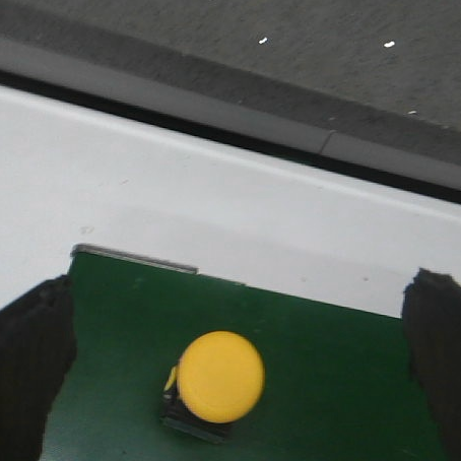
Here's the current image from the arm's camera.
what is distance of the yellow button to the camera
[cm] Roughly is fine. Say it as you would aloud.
Twenty-three centimetres.
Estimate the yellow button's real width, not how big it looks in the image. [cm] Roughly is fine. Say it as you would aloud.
Four centimetres.
